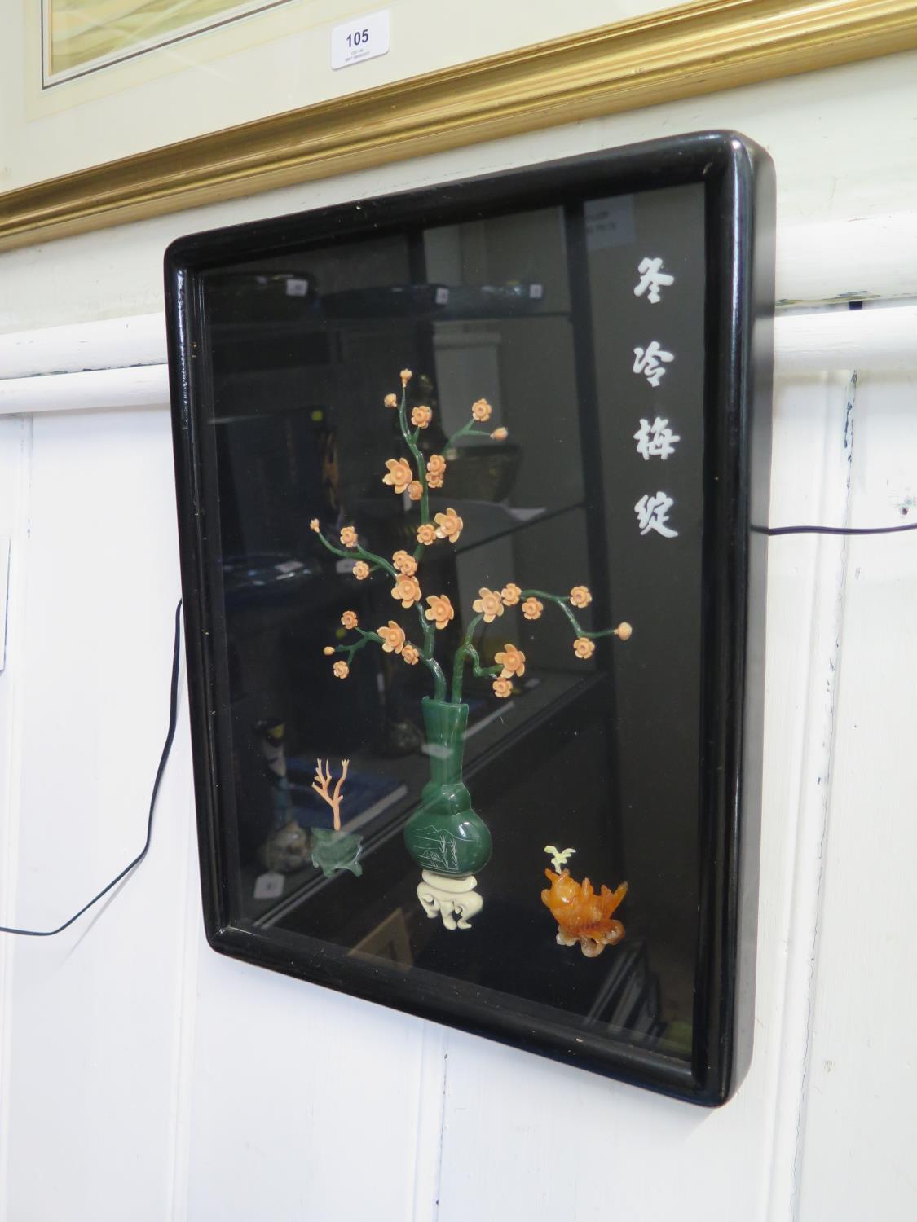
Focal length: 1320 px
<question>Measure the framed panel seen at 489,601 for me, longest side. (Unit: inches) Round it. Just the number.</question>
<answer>24</answer>
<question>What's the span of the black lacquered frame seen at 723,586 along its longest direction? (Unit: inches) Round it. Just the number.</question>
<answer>23</answer>
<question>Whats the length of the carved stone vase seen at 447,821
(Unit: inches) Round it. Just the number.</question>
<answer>6</answer>
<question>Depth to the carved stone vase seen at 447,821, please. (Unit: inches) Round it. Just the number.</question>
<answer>38</answer>
